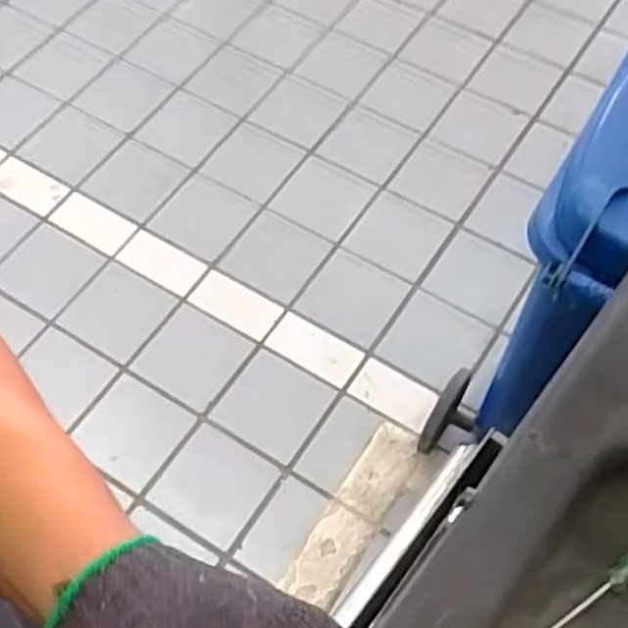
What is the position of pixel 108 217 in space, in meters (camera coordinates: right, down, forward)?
(-0.483, -0.214, 1.720)

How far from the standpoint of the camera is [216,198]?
1.759 metres

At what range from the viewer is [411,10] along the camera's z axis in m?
2.155

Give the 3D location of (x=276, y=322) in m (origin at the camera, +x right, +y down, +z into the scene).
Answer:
(-0.083, 0.030, 1.589)

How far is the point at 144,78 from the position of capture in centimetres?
193.1

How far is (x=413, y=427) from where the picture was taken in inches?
57.24

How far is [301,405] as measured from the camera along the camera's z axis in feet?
4.923

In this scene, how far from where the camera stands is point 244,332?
159.0 centimetres

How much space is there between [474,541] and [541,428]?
0.081 meters

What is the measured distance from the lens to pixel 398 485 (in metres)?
1.402

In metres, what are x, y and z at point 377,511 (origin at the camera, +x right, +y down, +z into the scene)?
(0.125, 0.396, 1.390)

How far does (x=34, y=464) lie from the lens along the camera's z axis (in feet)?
0.898

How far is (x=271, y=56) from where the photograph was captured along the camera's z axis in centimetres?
208.5
